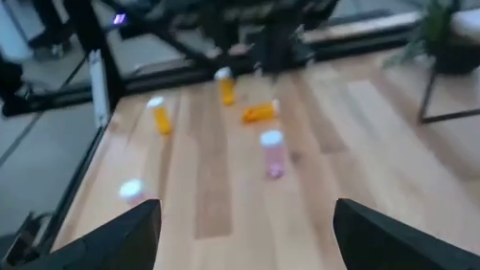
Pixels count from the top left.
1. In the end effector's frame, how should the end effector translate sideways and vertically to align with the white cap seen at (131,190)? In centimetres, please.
left by 11; down by 10
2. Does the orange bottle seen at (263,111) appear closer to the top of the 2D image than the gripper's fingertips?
yes
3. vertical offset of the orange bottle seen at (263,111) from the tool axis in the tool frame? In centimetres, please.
down by 5
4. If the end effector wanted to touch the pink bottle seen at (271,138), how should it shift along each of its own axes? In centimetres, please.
right by 5; down by 5; forward by 27
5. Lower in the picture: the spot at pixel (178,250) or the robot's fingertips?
the spot at pixel (178,250)
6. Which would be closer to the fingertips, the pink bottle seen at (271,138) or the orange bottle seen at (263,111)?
pink bottle
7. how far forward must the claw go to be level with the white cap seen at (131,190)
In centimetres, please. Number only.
22
